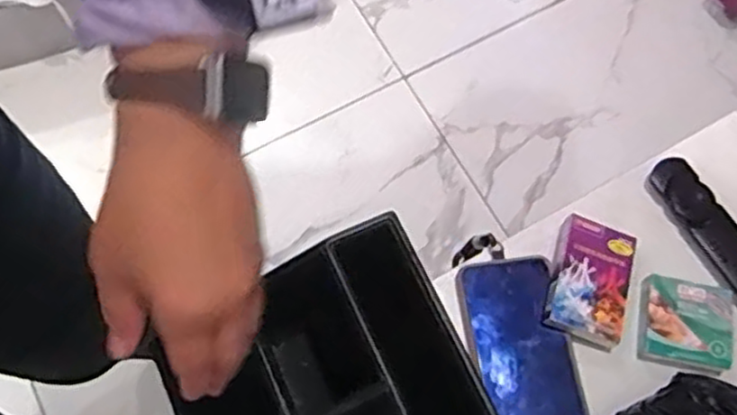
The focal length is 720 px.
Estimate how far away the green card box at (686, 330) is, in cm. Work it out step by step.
Opposite edges: (686, 280), (686, 368)
Physical size ≈ 6.7 cm
Size in the image = 368 − 280 = 88 px
Distance = focal length × physical size ÷ size in the image = 720 × 6.7 ÷ 88 = 54.8 cm
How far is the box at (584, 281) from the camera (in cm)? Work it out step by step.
Opposite edges: (600, 223), (580, 340)
Physical size ≈ 9.1 cm
Size in the image = √((600 − 580)² + (340 − 223)²) = 119 px
Distance = focal length × physical size ÷ size in the image = 720 × 9.1 ÷ 119 = 55.1 cm
